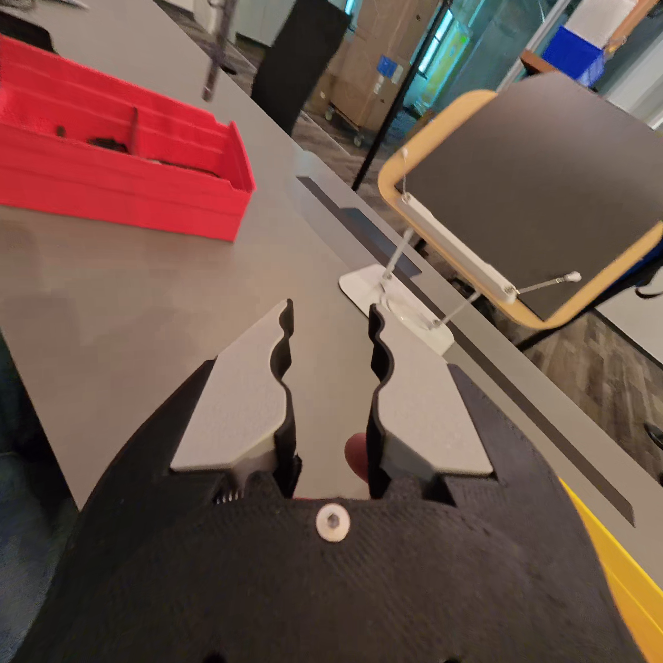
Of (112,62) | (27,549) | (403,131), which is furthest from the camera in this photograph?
(403,131)

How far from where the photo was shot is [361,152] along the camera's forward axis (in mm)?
3555

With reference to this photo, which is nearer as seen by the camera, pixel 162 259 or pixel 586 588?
pixel 586 588

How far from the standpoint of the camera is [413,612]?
0.132 feet

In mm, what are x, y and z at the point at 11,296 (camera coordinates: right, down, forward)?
(-312, -34, 271)

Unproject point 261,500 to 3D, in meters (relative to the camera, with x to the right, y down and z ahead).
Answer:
(-0.013, 0.032, 0.053)

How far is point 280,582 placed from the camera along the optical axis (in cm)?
4.3

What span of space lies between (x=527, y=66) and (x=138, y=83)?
62.71 inches

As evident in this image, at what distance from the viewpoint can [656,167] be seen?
387 millimetres

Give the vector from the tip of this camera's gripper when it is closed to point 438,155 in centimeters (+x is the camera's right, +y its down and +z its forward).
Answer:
(16.1, -24.9, 26.6)

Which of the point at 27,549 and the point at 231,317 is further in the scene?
the point at 231,317

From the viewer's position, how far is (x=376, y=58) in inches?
118.99

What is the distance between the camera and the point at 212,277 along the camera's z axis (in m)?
0.394

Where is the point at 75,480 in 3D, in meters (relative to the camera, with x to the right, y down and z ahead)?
(-0.197, 0.115, 0.214)

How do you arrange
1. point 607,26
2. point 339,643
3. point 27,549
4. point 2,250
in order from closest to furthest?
point 339,643 → point 27,549 → point 2,250 → point 607,26

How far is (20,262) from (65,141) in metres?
0.135

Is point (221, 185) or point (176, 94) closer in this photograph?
point (221, 185)

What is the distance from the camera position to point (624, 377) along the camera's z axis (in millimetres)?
2790

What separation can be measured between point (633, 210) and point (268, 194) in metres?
0.597

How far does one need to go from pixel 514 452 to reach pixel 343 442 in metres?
0.283

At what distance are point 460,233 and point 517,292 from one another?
0.111 m

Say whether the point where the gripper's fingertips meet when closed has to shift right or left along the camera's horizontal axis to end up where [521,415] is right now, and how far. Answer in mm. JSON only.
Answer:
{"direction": "right", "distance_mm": 348}

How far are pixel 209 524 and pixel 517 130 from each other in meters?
0.575

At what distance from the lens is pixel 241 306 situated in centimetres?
38.6

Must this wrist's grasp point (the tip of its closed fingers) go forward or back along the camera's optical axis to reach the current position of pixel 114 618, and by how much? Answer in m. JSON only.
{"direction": "back", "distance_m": 0.113}

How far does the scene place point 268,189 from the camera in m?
0.612

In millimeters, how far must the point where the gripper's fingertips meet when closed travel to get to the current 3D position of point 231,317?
253
